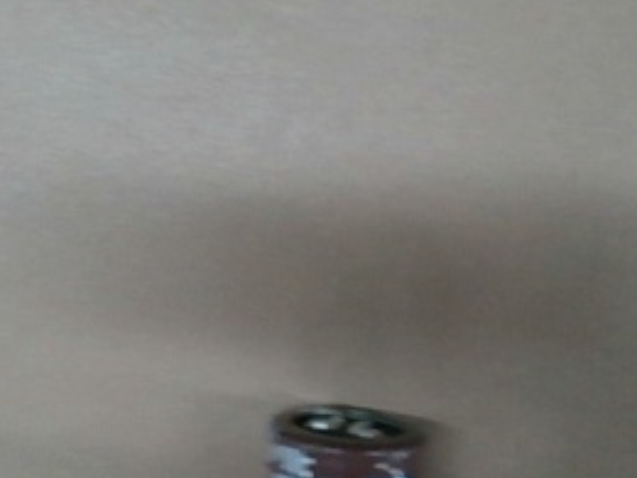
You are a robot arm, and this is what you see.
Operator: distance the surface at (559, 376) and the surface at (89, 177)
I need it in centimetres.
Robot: 10.3 centimetres.
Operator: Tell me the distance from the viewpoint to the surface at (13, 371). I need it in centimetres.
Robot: 19.6 centimetres.
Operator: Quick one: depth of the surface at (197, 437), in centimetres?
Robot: 19.6 centimetres.
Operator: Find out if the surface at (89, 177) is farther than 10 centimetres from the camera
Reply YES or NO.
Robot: YES.
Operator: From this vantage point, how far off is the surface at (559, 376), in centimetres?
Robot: 19.2 centimetres.
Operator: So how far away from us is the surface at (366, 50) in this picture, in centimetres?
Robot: 19.1 centimetres.
